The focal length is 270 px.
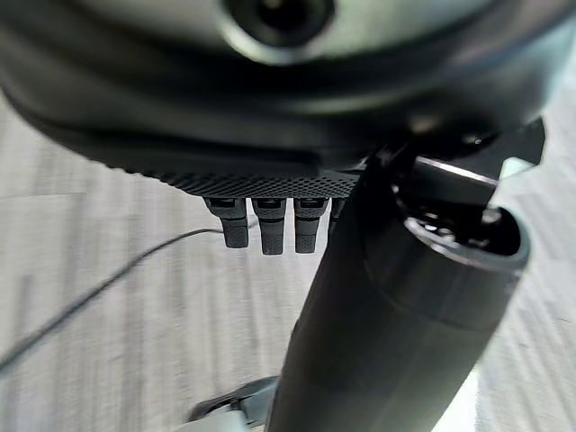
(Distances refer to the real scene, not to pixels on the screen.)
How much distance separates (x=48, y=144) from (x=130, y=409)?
611 mm

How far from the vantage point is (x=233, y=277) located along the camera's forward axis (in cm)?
60.5

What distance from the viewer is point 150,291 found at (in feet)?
1.866

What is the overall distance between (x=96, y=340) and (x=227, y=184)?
24.22 inches

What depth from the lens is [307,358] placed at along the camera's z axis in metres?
0.088

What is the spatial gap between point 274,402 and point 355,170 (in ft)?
0.326

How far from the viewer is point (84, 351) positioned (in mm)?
515

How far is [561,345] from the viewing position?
0.721 metres

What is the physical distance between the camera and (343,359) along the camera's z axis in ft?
0.254

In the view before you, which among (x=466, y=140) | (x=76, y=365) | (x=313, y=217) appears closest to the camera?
(x=466, y=140)

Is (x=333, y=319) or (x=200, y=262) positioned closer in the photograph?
(x=333, y=319)

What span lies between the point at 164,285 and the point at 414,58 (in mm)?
633

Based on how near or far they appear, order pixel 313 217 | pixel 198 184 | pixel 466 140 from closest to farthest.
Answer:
1. pixel 466 140
2. pixel 198 184
3. pixel 313 217

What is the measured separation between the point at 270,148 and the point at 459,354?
6.7 cm

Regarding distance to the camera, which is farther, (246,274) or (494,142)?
(246,274)

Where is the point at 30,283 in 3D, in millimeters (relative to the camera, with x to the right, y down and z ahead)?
(-538, 114, 538)

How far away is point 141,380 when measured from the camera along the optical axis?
1.692 ft

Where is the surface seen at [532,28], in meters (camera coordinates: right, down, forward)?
(0.037, -0.032, 0.043)

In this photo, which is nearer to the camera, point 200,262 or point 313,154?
point 313,154

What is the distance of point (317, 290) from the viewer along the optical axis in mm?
87

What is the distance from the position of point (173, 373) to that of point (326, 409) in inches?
21.95

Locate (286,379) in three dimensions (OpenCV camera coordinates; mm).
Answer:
(-5, 58, 103)

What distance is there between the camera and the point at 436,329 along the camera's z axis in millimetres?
64
